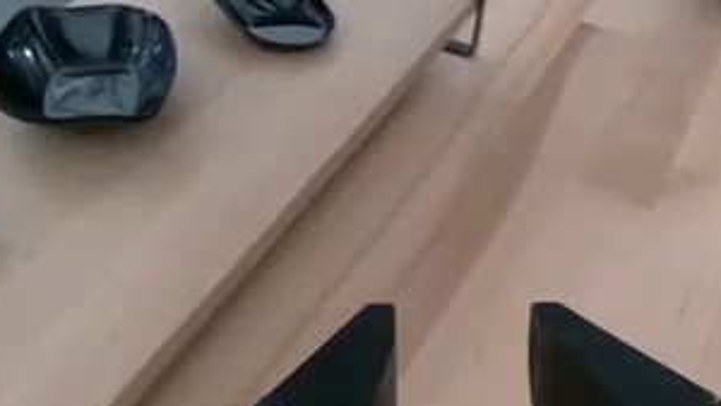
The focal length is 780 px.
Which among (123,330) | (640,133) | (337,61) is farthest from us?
(640,133)

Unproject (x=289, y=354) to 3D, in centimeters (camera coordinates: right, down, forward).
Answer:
(-3.1, 6.6, 34.2)

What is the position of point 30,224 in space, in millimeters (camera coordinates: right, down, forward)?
(-138, 9, 333)

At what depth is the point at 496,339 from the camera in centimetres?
34.7

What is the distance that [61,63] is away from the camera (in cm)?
36.9

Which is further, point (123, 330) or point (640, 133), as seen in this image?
point (640, 133)

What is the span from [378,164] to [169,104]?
11.4 cm

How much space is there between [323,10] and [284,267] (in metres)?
0.147

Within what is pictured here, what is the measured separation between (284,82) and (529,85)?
6.37 inches

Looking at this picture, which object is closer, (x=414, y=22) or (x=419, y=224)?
(x=419, y=224)

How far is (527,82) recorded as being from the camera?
479 mm

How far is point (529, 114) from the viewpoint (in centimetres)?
45.8

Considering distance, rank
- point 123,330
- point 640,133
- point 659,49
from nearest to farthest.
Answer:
point 123,330, point 640,133, point 659,49

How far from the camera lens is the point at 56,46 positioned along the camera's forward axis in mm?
374

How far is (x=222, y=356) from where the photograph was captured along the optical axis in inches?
13.42

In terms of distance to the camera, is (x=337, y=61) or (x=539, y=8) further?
(x=539, y=8)

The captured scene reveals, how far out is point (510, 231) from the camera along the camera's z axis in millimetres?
393

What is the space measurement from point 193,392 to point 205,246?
0.203 ft

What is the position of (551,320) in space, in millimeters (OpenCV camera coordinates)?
(24, 15, 96)

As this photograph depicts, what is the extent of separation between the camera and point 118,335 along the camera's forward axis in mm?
295

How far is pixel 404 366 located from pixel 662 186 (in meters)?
0.183

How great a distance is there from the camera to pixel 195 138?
1.220 feet

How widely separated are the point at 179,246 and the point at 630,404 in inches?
10.75
